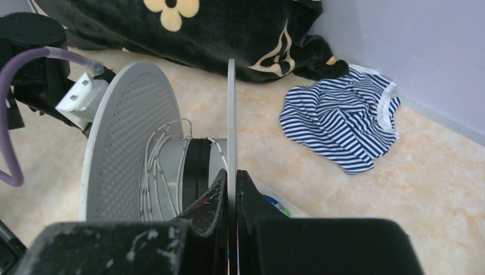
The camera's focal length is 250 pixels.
Query: Could a parallel gripper set to 20 in close around the blue-and-white striped cloth? Write 1 for yes and 0 for no.
Result: 1
